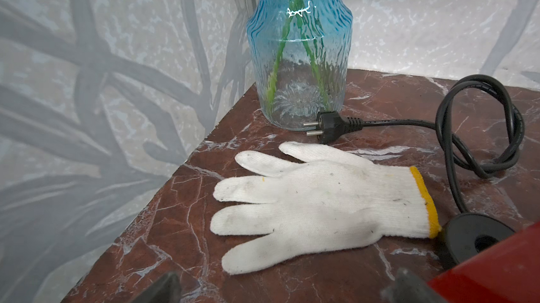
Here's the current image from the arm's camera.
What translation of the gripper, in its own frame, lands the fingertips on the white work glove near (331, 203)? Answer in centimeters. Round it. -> 4 to the right, 4 down, 10 forward
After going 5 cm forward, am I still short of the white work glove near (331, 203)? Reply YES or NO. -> YES
